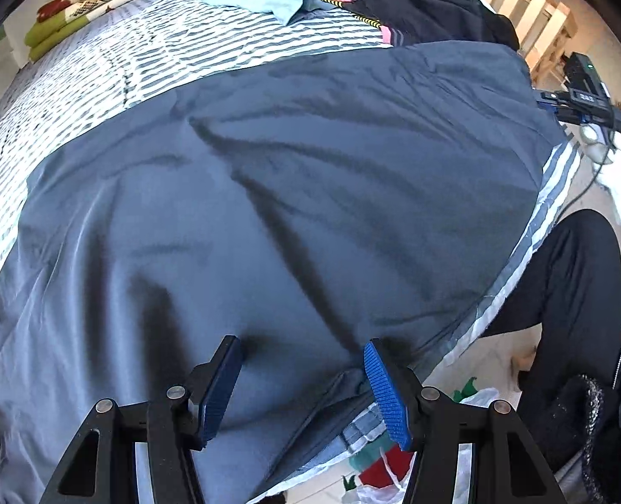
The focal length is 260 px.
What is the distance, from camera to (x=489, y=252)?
14.3cm

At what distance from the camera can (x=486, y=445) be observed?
4.6 cm

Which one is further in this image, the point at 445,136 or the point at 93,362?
the point at 445,136

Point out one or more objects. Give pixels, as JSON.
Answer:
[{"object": "striped bed", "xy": [132, 60]}]

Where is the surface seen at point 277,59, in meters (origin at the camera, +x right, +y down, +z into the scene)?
(-0.031, -0.196, 0.210)

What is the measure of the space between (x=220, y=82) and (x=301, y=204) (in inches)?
5.64

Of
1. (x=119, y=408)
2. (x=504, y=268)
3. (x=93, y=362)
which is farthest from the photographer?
(x=504, y=268)

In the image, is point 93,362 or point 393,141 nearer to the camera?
point 93,362

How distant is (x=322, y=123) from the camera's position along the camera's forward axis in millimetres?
166

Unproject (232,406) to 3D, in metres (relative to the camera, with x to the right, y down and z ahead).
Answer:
(-0.037, 0.073, 0.104)

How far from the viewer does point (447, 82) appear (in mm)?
205

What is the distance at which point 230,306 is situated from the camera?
0.395ft

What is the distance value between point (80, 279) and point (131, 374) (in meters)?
0.068

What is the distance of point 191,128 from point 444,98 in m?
0.224

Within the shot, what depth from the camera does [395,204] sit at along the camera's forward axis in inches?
5.87

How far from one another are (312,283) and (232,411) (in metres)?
0.075

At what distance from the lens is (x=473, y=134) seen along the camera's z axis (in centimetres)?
17.9

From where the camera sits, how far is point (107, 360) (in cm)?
10.2
